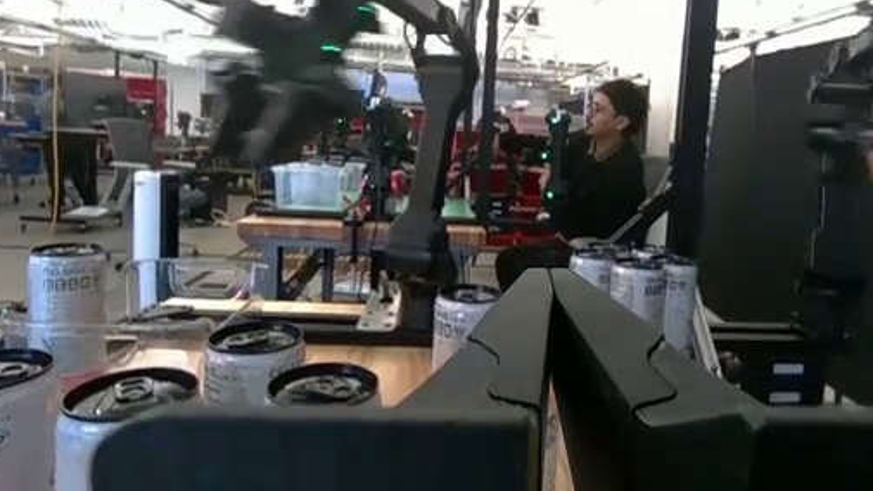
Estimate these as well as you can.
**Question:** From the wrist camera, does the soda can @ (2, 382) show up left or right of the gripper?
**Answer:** left

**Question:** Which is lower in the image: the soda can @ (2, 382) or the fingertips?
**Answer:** the soda can @ (2, 382)

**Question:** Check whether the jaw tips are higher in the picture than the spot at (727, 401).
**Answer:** yes

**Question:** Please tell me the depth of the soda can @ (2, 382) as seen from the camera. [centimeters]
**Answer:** 26.5 cm

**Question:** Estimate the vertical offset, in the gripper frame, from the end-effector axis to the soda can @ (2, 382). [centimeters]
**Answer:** 11.8 cm down

